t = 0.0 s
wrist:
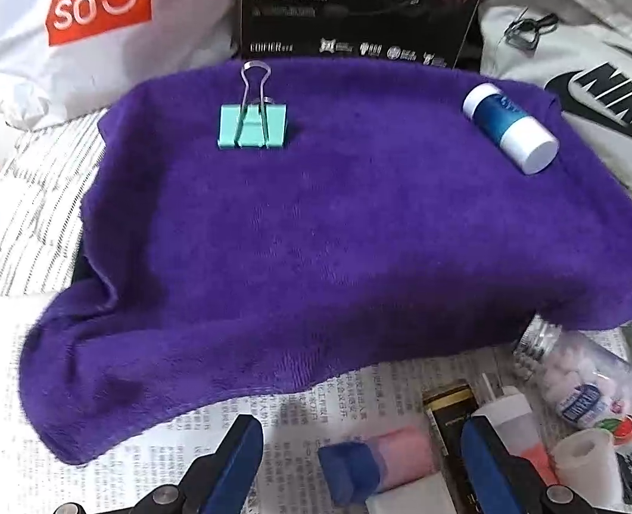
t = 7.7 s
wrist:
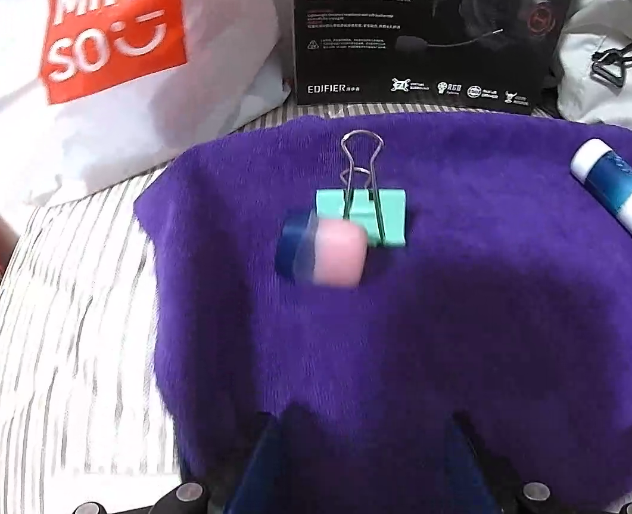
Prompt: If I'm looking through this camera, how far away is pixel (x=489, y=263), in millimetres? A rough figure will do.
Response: about 165 millimetres

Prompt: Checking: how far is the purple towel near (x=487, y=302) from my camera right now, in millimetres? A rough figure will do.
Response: about 152 millimetres

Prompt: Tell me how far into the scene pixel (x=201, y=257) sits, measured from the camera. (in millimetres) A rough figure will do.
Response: about 149 millimetres

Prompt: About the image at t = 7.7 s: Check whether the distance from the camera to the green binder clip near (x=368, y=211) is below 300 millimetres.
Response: yep

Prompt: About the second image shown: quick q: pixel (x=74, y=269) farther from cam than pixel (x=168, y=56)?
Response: yep

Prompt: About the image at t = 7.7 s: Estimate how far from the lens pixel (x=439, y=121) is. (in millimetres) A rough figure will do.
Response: about 196 millimetres

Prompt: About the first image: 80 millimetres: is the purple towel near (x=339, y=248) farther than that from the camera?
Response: yep

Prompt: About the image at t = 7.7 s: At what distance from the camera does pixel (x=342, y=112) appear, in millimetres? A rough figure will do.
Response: about 271 millimetres

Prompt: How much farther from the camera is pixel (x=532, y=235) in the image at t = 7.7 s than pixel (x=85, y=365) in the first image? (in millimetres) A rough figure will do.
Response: 71 millimetres

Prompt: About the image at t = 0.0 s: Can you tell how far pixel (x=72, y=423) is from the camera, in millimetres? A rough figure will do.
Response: about 106 millimetres

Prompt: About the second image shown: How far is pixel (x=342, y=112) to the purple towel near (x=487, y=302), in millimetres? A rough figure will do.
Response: about 188 millimetres

